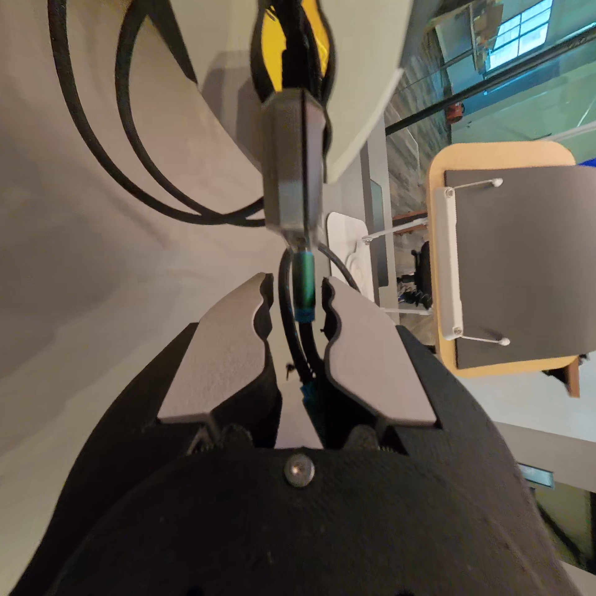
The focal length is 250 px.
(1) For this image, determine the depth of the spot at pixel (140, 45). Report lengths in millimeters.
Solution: Close to 212 mm.
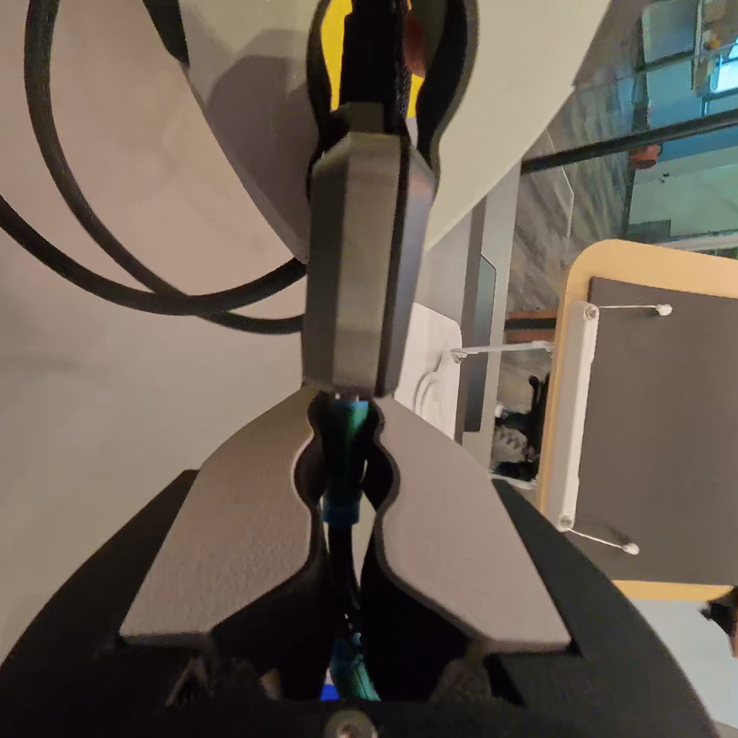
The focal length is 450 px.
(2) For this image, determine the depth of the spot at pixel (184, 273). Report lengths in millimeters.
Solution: Close to 276 mm.
